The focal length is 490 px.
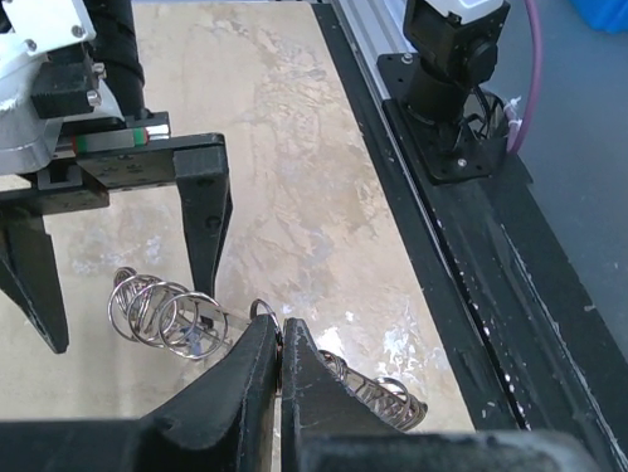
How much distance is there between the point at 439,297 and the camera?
43.7 centimetres

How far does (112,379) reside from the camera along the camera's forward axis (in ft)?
1.175

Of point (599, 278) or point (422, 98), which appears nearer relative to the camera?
point (599, 278)

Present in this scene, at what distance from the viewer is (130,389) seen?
356 millimetres

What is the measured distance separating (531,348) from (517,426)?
0.220 ft

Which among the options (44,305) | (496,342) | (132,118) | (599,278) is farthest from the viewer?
(599,278)

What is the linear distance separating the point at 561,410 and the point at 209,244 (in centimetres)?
31.7

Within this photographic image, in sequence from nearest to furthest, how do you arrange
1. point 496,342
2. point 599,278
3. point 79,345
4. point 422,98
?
point 79,345
point 496,342
point 599,278
point 422,98

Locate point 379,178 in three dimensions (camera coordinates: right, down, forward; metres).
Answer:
(0.067, -0.059, 0.507)

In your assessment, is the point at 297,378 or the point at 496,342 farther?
the point at 496,342

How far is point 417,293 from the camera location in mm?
435

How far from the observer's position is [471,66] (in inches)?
17.79

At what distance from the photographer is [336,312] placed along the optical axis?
0.413m

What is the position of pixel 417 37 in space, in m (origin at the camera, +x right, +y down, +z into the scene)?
(0.098, -0.188, 0.467)

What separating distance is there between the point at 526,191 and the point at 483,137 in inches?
3.01

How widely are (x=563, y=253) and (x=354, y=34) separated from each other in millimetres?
371

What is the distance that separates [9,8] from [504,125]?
51.9 centimetres

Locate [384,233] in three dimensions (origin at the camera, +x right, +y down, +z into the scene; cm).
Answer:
(6.7, -0.2, 46.7)

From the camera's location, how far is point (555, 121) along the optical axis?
58.1 centimetres

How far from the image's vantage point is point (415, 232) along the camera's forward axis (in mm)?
474

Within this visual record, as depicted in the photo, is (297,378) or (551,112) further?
(551,112)

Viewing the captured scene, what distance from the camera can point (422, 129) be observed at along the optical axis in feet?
1.752

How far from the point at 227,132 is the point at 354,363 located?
271mm
